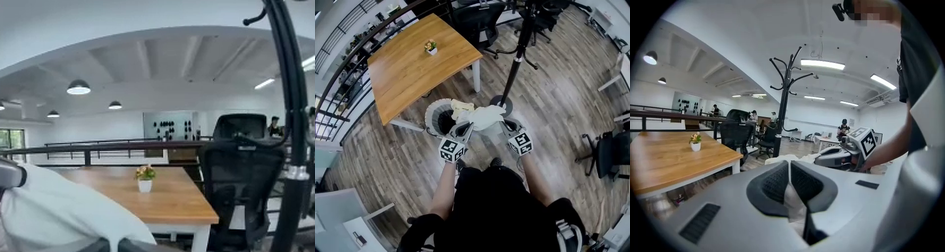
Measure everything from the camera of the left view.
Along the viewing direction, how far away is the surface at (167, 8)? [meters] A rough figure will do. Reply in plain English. In camera coordinates, the surface at (167, 8) has a depth of 1.7 metres.
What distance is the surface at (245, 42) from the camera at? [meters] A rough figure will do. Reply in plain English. The scene depth at the surface at (245, 42) is 4.3 metres.
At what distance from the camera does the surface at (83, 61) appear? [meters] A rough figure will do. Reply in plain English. The camera is separated from the surface at (83, 61) by 4.8 metres.
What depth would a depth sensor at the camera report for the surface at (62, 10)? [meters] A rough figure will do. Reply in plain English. The distance between the lens and the surface at (62, 10) is 1.7 metres.
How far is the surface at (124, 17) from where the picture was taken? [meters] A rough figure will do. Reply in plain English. Along the camera's viewing axis, the surface at (124, 17) is 1.7 metres out.
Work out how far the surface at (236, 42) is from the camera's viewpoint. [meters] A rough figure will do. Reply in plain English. The camera sees the surface at (236, 42) at a depth of 4.4 metres.
